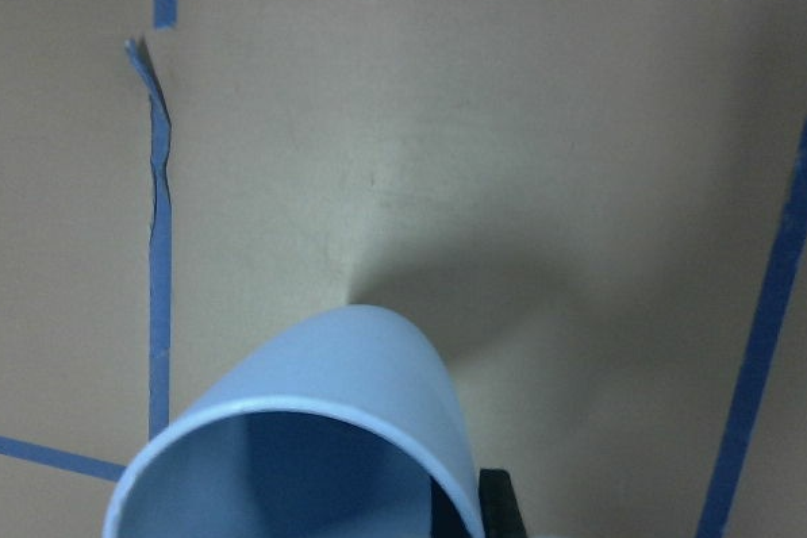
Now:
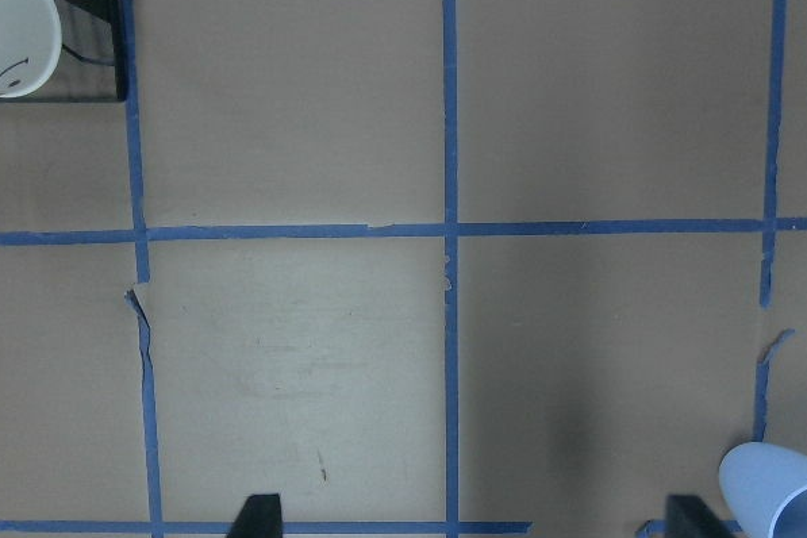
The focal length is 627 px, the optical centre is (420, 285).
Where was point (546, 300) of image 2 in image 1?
out of view
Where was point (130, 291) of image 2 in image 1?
[139, 42]
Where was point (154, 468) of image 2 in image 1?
[163, 384]
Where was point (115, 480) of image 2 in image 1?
[99, 392]
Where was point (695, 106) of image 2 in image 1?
out of view
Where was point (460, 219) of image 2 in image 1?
out of view
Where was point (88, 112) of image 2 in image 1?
out of view
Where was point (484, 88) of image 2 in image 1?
out of view
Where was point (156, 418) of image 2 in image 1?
[171, 297]
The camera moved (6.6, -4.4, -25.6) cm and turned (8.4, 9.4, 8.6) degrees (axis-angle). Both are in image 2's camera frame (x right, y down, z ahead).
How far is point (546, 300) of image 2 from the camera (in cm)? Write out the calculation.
Match in image 1: out of view, so can't triangulate
Depth by eye: about 48.2 cm
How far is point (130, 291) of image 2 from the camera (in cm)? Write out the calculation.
Match in image 1: (139, 42)
Lens distortion: small
With the camera's turn undone = (139, 42) rotated by (-8.4, -9.4, -8.6) degrees = (-9, 179)
Shift in x = -9 - 130 = -139 px
Pixels from centre = -9 - 420 = -429 px
Depth = (focal length * move right - pixels from centre * move ahead) / shift = (627 * 6.6 - (-429) * (-25.6)) / (-139) = (4138.2 - 10982.4) / (-139) = -6844.2 / (-139) = 49.2 cm
